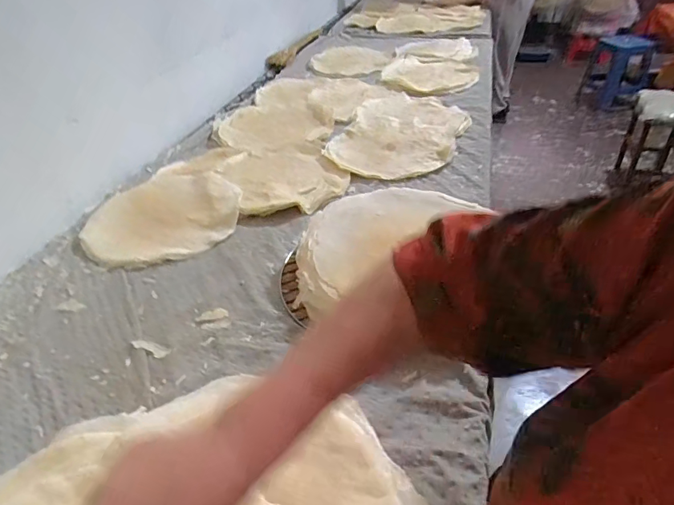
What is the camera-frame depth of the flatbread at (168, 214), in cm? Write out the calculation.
Opposite edges: (78, 235), (239, 205)
Real size across the line of sight ≈ 42.3 cm
Size in pixels = sqrt((239 - 78)^2 + (235 - 205)^2) = 164 px
Focal length ≈ 460 px
Depth = focal length * real size / size in pixels = 460 * 42.3 / 164 = 118.6 cm
